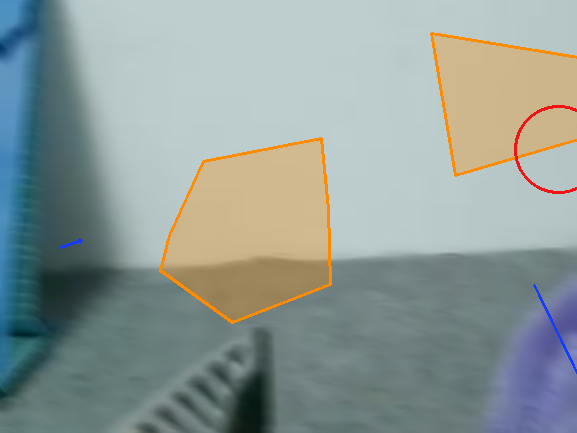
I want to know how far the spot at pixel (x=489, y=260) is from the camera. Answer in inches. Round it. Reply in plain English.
The z-distance from the camera to the spot at pixel (x=489, y=260) is 20 inches.
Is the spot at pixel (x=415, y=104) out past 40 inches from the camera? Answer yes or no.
no
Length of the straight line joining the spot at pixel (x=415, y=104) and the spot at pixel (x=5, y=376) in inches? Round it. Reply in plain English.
In the real scene, the spot at pixel (x=415, y=104) and the spot at pixel (x=5, y=376) are separated by 11 inches, point to point.
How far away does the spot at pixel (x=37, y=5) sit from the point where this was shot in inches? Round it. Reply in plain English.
In camera coordinates, the spot at pixel (x=37, y=5) has a depth of 17 inches.
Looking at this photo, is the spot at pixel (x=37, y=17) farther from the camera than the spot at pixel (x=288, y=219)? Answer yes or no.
no
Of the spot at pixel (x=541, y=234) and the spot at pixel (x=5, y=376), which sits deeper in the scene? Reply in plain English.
Of the spot at pixel (x=541, y=234) and the spot at pixel (x=5, y=376), the more remote from the camera is the spot at pixel (x=541, y=234).
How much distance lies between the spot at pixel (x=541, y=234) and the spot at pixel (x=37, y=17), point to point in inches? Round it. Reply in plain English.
Taking depth into account, the spot at pixel (x=541, y=234) and the spot at pixel (x=37, y=17) are 14 inches apart.
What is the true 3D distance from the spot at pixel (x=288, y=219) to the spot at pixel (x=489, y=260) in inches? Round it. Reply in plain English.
The spot at pixel (x=489, y=260) lies at a distance from the spot at pixel (x=288, y=219) of about 6 inches.
